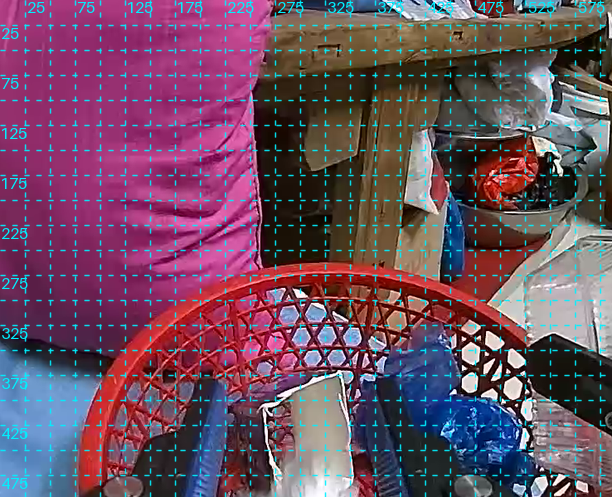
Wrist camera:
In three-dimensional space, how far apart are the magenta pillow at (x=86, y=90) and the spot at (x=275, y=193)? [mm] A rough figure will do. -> 451 mm.
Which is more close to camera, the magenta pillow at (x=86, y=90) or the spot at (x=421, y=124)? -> The magenta pillow at (x=86, y=90).
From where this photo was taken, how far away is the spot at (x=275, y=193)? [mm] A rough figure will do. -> 705 mm.
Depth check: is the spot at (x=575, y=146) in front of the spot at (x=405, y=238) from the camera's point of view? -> No.
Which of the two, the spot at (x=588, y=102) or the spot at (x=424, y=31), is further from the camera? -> The spot at (x=588, y=102).
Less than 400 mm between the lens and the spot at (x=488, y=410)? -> Yes.
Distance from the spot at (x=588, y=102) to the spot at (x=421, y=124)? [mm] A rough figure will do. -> 1168 mm.
